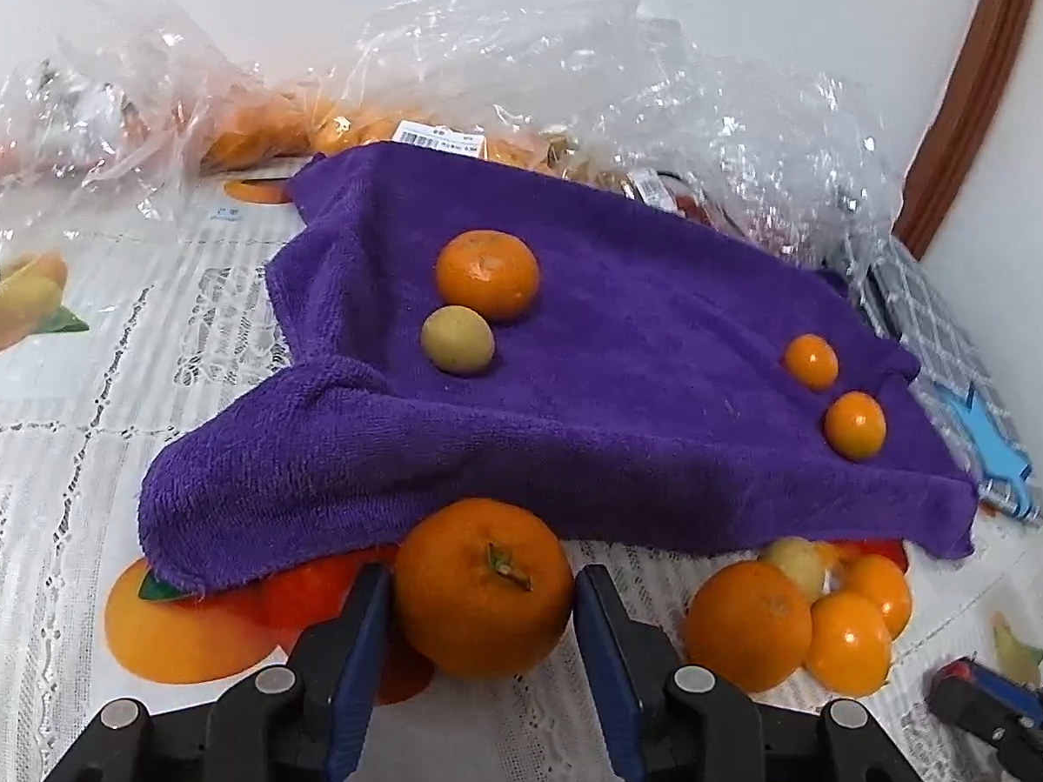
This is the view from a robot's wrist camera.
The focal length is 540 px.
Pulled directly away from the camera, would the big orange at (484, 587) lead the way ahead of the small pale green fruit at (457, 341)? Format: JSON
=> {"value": "no"}
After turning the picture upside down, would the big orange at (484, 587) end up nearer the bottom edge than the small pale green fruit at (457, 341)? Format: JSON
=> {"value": "no"}
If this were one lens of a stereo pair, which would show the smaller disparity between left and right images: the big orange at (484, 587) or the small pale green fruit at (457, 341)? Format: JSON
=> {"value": "the small pale green fruit"}
